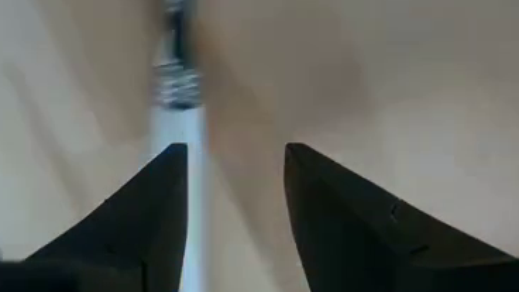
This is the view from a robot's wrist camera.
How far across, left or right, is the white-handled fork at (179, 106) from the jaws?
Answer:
1.7 cm left
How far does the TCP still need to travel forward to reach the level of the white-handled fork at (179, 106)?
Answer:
~1.5 cm
